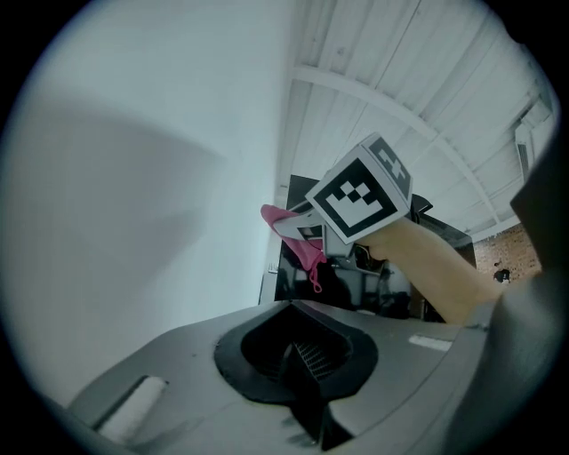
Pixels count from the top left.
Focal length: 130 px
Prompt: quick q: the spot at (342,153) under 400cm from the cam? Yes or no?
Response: Yes

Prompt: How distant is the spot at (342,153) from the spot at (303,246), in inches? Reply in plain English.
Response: The spot at (303,246) and the spot at (342,153) sit about 66in from each other.

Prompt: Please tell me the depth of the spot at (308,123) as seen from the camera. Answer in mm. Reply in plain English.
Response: From the viewpoint of this photo, the spot at (308,123) is 1187mm away.

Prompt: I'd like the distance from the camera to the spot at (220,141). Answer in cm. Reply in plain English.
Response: The spot at (220,141) has a depth from the camera of 18cm.

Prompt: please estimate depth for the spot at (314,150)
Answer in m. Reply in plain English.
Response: Measured from the camera, the spot at (314,150) is 1.49m away.

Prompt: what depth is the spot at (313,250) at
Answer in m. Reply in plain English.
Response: The range from the camera to the spot at (313,250) is 0.21m.

